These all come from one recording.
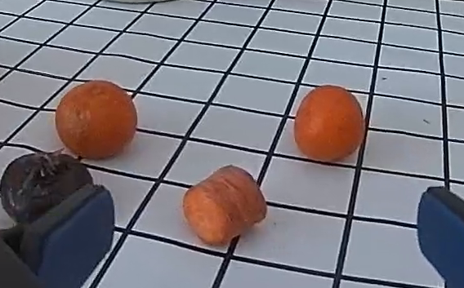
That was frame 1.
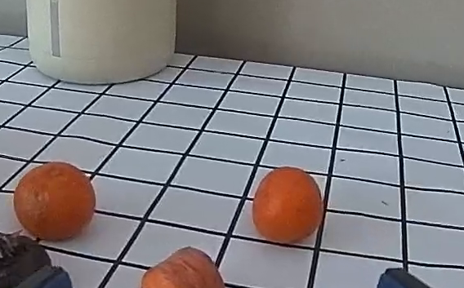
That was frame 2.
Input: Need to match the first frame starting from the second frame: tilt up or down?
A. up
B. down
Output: B
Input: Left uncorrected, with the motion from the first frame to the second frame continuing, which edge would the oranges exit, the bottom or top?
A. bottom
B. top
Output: A
